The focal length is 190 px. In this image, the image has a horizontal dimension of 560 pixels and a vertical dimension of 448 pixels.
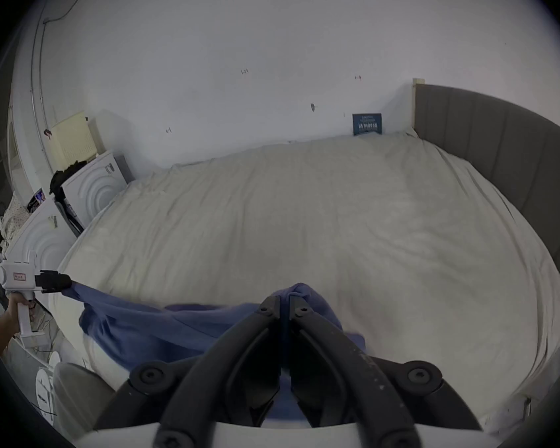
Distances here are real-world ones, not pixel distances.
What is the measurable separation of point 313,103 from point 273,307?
1.090 metres

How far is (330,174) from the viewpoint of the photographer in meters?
0.573

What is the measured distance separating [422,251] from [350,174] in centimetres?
33.7

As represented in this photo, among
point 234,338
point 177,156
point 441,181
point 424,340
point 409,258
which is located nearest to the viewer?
point 234,338

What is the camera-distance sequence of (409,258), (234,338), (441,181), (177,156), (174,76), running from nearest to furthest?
1. (234,338)
2. (409,258)
3. (441,181)
4. (174,76)
5. (177,156)

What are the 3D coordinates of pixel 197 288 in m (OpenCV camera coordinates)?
(-0.166, 0.131, 0.343)

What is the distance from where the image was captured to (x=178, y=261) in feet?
1.349

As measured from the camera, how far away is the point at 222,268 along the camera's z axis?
371 mm

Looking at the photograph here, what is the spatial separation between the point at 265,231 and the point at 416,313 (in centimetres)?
34.5

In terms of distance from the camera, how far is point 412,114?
2.549 ft

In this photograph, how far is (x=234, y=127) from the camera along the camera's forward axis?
103.8cm

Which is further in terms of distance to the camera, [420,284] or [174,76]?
[174,76]

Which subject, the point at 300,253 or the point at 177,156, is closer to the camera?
the point at 300,253

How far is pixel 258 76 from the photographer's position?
82.4cm

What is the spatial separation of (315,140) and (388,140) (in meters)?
0.387

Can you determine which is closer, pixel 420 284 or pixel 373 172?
pixel 420 284

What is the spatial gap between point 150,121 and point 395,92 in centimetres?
163.3

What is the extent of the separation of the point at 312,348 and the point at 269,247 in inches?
12.97

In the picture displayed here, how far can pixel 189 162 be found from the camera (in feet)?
4.025

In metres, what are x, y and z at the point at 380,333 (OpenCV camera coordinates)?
(0.143, 0.160, 0.216)

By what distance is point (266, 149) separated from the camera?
94.9 cm

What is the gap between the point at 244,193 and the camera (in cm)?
59.1

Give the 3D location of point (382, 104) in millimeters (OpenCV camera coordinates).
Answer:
(580, -681, 822)
